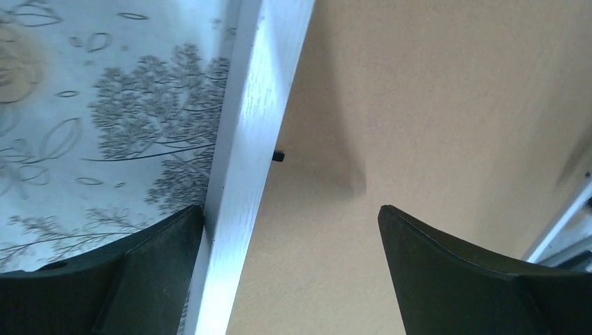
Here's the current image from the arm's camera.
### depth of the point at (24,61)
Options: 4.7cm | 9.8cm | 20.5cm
9.8cm

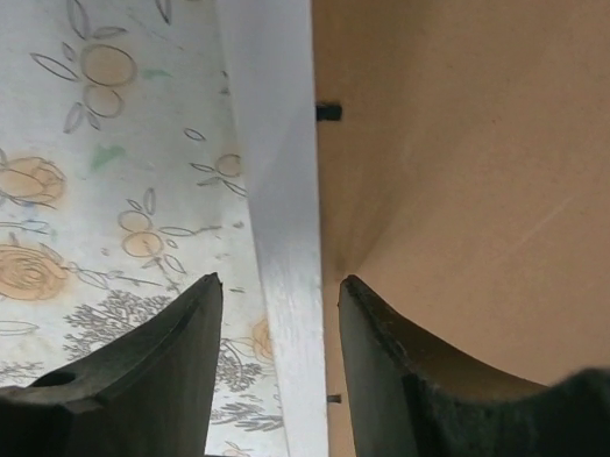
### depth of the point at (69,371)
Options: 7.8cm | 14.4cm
7.8cm

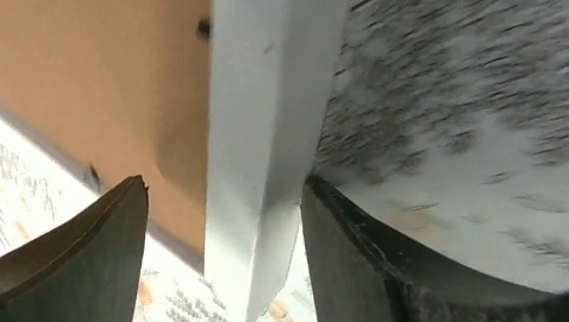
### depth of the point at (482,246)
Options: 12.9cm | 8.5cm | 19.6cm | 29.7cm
12.9cm

